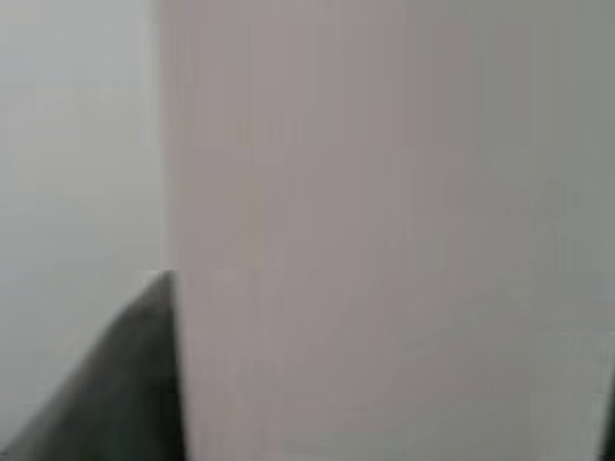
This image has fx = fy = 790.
What's the depth of point x=417, y=267 in this frame in mm? Roughly 55 millimetres.
Depth to point x=457, y=379, please. Measure in mm. Roughly 56 millimetres.
Guess how far point x=394, y=340 is from the lens. Measure in mm. Roughly 56 millimetres.
what is distance of point x=197, y=303 to the camera
Measure in mm. Roughly 64 millimetres.
